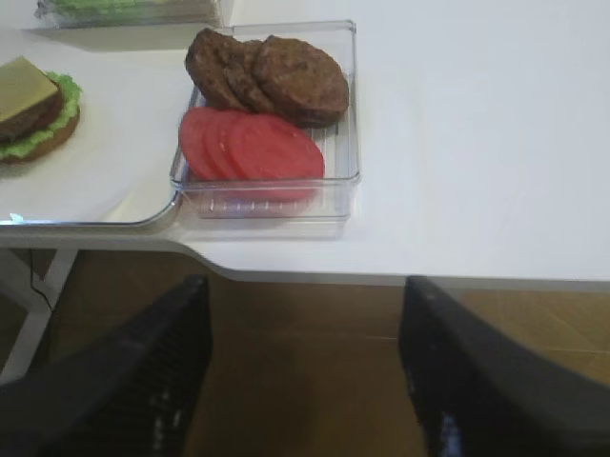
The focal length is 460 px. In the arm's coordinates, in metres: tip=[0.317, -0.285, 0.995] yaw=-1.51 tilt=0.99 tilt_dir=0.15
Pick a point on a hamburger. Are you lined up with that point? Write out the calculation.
Hamburger: at (39, 102)
Spot straight below the gripper: (344, 435)
Error right in the image ≈ -0.239 m
Error up in the image ≈ 0.250 m
Image right, in the arm's axes = (cos(yaw), sin(yaw)) = (cos(-1.51), sin(-1.51)) = (0.061, -0.998)
Image up, in the arm's axes = (-sin(yaw), cos(yaw)) = (0.998, 0.061)
Move = error right × image right + error up × image up = -0.239 × (0.061, -0.998) + 0.250 × (0.998, 0.061) = (0.235, 0.254) m
New position = tip + move = (0.317, -0.285) + (0.235, 0.254) = (0.552, -0.031) m
Length of the move = √(0.235² + 0.254²) = 0.346 m
Lined up (within 0.02 m)? 0.346 ≥ 0.02, so no
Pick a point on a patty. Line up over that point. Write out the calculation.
Patty: at (303, 81)
Spot straight below the gripper: (344, 435)
Error right in the image ≈ -0.021 m
Error up in the image ≈ 0.271 m
Image right, in the arm's axes = (cos(yaw), sin(yaw)) = (cos(-1.51), sin(-1.51)) = (0.061, -0.998)
Image up, in the arm's axes = (-sin(yaw), cos(yaw)) = (0.998, 0.061)
Move = error right × image right + error up × image up = -0.021 × (0.061, -0.998) + 0.271 × (0.998, 0.061) = (0.269, 0.037) m
New position = tip + move = (0.317, -0.285) + (0.269, 0.037) = (0.586, -0.248) m
Length of the move = √(0.269² + 0.037²) = 0.272 m
Already lined up (within 0.02 m)? 0.272 ≥ 0.02, so no
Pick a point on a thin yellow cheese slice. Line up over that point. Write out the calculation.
Thin yellow cheese slice: at (26, 86)
Spot straight below the gripper: (344, 435)
Error right in the image ≈ -0.256 m
Error up in the image ≈ 0.268 m
Image right, in the arm's axes = (cos(yaw), sin(yaw)) = (cos(-1.51), sin(-1.51)) = (0.061, -0.998)
Image up, in the arm's axes = (-sin(yaw), cos(yaw)) = (0.998, 0.061)
Move = error right × image right + error up × image up = -0.256 × (0.061, -0.998) + 0.268 × (0.998, 0.061) = (0.252, 0.272) m
New position = tip + move = (0.317, -0.285) + (0.252, 0.272) = (0.569, -0.013) m
Length of the move = √(0.252² + 0.272²) = 0.371 m
Already lined up (within 0.02 m)? 0.371 ≥ 0.02, so no
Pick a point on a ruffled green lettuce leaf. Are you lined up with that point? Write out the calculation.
Ruffled green lettuce leaf: at (20, 148)
Spot straight below the gripper: (344, 435)
Error right in the image ≈ -0.257 m
Error up in the image ≈ 0.218 m
Image right, in the arm's axes = (cos(yaw), sin(yaw)) = (cos(-1.51), sin(-1.51)) = (0.061, -0.998)
Image up, in the arm's axes = (-sin(yaw), cos(yaw)) = (0.998, 0.061)
Move = error right × image right + error up × image up = -0.257 × (0.061, -0.998) + 0.218 × (0.998, 0.061) = (0.202, 0.270) m
New position = tip + move = (0.317, -0.285) + (0.202, 0.270) = (0.519, -0.015) m
Length of the move = √(0.202² + 0.270²) = 0.337 m
Lined up (within 0.02 m)? 0.337 ≥ 0.02, so no
